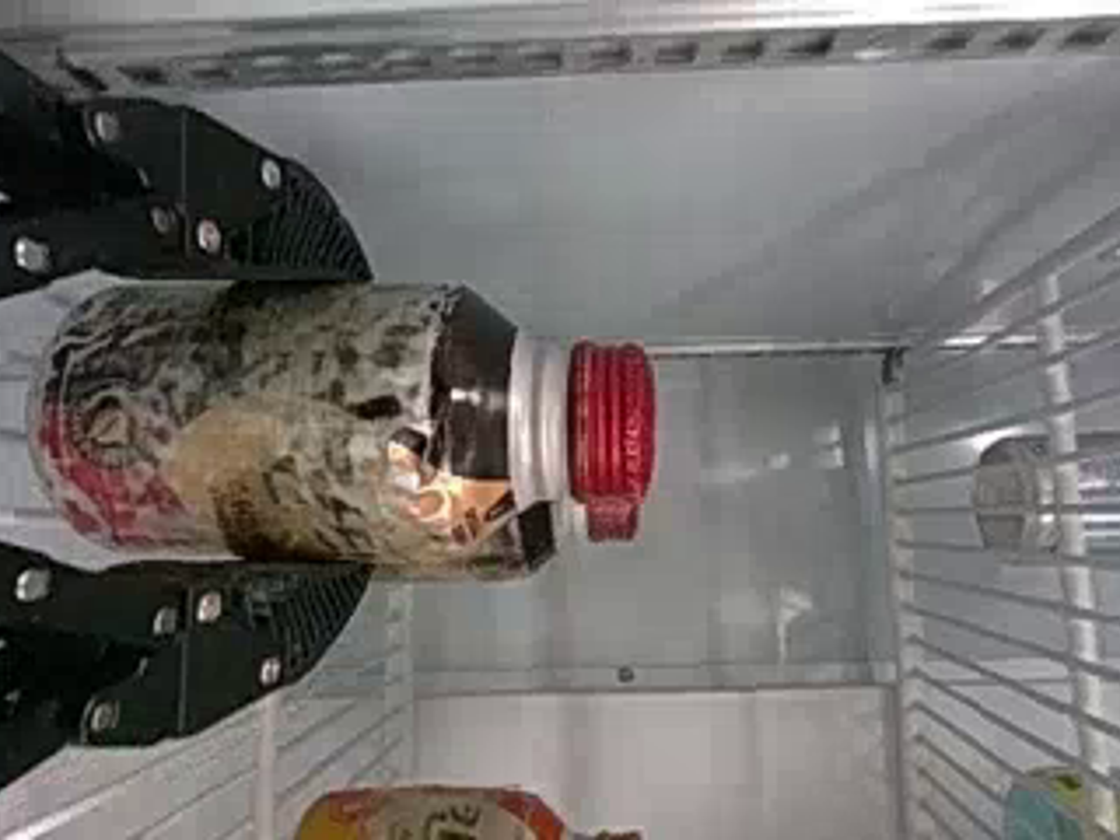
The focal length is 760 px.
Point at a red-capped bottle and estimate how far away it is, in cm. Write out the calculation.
Position in the image: (278, 421)
Edges: (343, 285), (343, 558)
Size in pixels = 558 - 285 = 273 px
True size ~ 5.7 cm
Depth = focal length * true size / size in pixels = 760 * 5.7 / 273 = 15.9 cm
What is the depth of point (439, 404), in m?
0.147
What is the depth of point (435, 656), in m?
0.443
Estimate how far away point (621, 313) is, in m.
0.354
